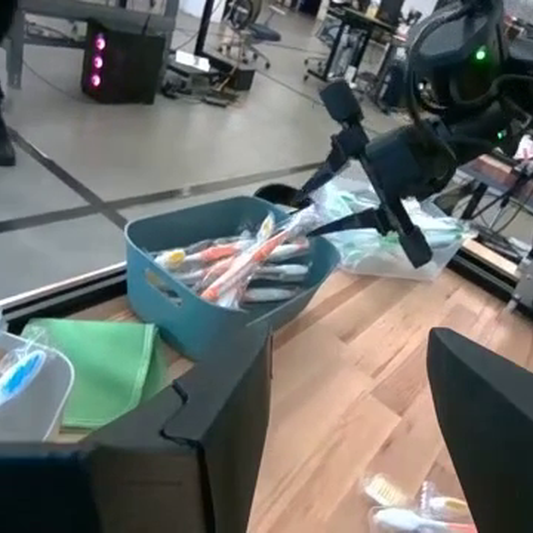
Input: Relative to my gripper, is the teal bin at (230, 289) on the left or the right?
Output: left
Input: How far is it, along the gripper's heading, from the fingertips to the teal bin at (230, 289) (inches)? Just the number.
Output: 13.1
